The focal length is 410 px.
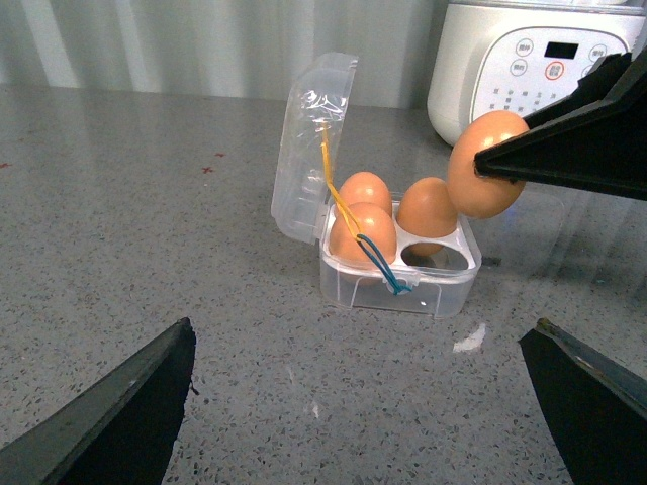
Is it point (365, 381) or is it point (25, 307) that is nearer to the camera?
point (365, 381)

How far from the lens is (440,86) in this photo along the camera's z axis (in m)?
0.498

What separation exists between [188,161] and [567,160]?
1.257 feet

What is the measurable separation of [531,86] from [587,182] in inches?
12.26

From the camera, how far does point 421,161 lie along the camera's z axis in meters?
0.488

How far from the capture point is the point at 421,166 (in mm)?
472

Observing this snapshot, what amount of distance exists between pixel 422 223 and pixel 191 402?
0.574 ft

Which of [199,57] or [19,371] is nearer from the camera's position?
[19,371]

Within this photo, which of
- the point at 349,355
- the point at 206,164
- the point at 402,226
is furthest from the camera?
the point at 206,164

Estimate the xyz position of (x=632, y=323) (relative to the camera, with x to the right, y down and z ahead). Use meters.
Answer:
(0.197, 0.048, 0.255)

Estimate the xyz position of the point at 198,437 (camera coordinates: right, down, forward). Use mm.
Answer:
(-55, 83, 178)

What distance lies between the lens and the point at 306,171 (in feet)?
0.704

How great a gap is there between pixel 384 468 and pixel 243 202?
261 mm

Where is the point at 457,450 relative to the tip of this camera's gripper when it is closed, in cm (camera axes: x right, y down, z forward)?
(5.1, 6.8, 7.6)

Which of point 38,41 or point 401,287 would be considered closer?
point 401,287

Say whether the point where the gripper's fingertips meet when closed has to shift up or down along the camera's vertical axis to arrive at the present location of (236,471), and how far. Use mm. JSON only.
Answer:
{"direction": "down", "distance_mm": 71}

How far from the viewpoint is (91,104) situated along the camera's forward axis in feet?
2.084

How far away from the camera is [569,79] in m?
0.418

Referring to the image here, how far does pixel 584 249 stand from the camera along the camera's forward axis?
0.333 m

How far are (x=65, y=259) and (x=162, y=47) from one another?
542 millimetres

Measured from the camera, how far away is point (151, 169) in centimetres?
42.6

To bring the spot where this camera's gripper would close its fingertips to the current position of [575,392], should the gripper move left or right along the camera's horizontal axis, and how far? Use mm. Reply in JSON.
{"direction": "right", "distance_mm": 44}

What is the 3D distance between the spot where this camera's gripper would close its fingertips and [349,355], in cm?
12.5

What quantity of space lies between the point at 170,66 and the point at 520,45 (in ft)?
1.848

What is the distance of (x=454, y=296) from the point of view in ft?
0.791

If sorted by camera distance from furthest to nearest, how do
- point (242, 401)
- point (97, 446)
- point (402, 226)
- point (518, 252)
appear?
point (518, 252) → point (402, 226) → point (242, 401) → point (97, 446)

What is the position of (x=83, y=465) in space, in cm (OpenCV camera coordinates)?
(-3.6, 3.3, 6.0)
